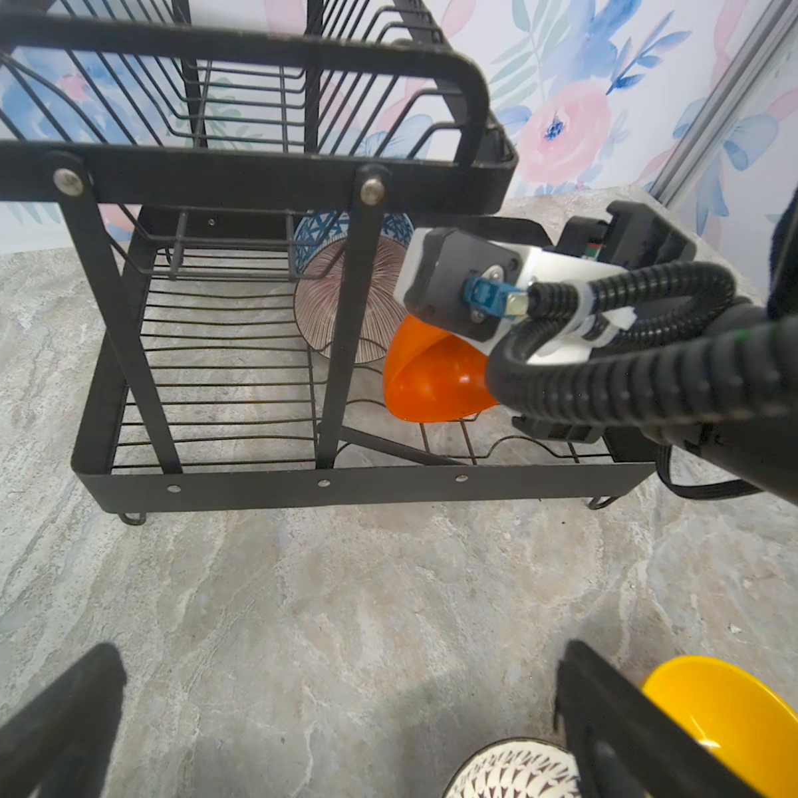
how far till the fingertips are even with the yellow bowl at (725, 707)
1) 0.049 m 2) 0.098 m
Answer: 2
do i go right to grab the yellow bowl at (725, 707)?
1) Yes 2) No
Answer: 1
